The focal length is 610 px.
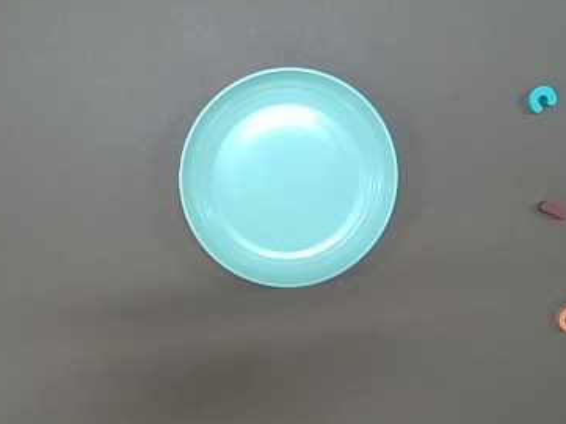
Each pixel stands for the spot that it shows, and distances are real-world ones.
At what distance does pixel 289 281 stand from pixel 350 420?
159mm

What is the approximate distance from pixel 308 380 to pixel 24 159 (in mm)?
346

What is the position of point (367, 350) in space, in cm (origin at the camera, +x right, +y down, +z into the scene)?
(8.3, 13.7, 59.8)

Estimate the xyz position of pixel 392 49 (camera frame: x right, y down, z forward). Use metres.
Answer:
(0.100, -0.148, 0.575)

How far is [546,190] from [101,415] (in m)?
0.484

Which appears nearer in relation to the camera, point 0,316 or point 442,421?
point 0,316

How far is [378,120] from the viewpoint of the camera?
1.815 ft

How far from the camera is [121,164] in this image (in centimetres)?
56.6

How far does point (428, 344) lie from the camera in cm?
60.2

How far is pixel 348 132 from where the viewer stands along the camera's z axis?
571 millimetres

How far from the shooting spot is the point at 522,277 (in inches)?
23.72

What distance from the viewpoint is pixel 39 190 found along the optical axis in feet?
1.844

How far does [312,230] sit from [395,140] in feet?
0.374

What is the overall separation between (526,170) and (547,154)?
0.081 feet

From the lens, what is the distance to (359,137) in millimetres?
568

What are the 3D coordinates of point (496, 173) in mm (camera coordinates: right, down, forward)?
(201, -36, 592)

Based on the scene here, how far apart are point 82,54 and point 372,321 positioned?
372 millimetres

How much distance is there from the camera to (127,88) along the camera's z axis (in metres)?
0.560

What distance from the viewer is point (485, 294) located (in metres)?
0.602
